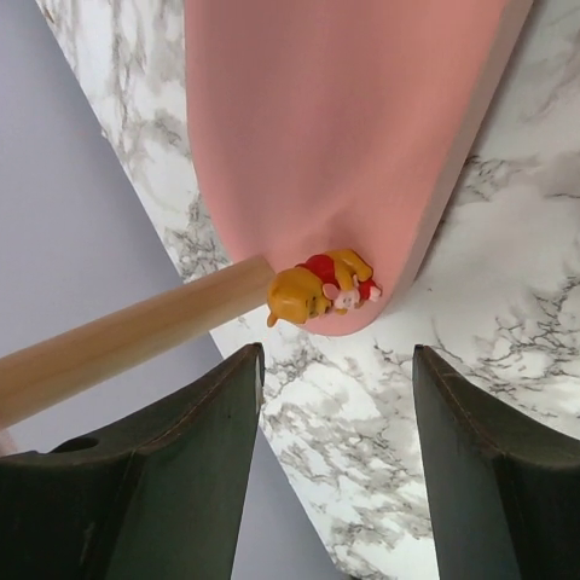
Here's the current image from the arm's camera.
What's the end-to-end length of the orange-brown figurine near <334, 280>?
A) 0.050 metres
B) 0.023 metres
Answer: A
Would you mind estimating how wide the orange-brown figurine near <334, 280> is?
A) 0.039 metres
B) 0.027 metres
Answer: B
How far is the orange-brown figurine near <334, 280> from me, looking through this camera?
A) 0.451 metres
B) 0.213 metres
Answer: B
